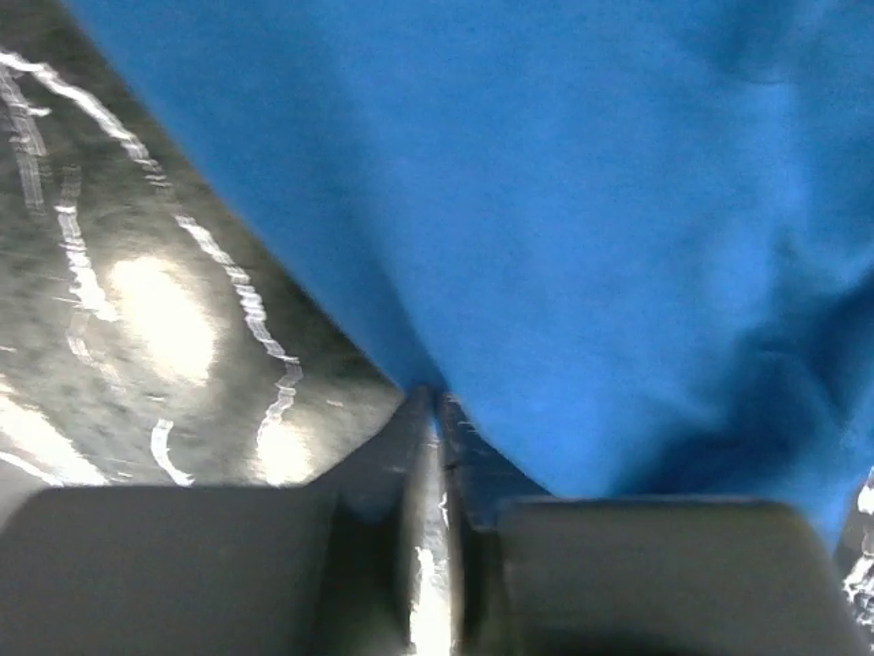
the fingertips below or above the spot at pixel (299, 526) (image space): above
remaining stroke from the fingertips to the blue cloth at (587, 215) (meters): 0.027
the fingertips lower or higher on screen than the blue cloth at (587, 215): lower
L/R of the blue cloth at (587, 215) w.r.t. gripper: right
